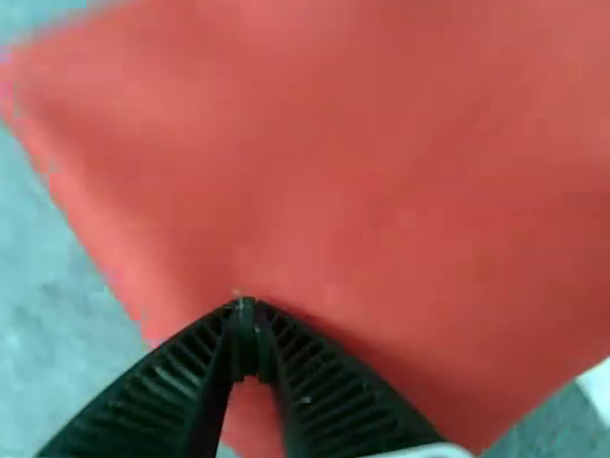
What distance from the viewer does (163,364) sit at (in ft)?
0.33

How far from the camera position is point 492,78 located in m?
0.16

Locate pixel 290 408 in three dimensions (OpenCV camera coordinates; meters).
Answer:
(-0.003, 0.031, 0.092)

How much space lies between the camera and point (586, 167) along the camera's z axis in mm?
163

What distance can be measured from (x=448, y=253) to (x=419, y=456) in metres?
0.09

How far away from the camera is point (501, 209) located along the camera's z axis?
15.8cm

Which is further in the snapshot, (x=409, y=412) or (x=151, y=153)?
(x=151, y=153)

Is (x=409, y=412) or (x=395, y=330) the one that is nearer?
(x=409, y=412)

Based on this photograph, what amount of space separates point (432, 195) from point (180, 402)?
0.10 meters

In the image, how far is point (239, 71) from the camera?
0.15m

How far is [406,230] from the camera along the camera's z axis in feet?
0.51

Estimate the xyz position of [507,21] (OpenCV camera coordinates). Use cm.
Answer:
(6.0, -6.2, 15.9)

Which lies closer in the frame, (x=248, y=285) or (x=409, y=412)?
(x=409, y=412)

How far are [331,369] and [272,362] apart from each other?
14 millimetres

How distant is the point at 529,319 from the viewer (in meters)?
0.16

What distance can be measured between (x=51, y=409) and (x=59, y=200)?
61 mm

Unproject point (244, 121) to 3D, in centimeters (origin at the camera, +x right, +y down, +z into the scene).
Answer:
(-1.7, -3.1, 14.9)

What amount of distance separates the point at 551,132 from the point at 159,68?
0.387 feet

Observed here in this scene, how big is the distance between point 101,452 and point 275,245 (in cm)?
7.9

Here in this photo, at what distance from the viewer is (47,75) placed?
147mm

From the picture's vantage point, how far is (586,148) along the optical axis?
16.3 cm
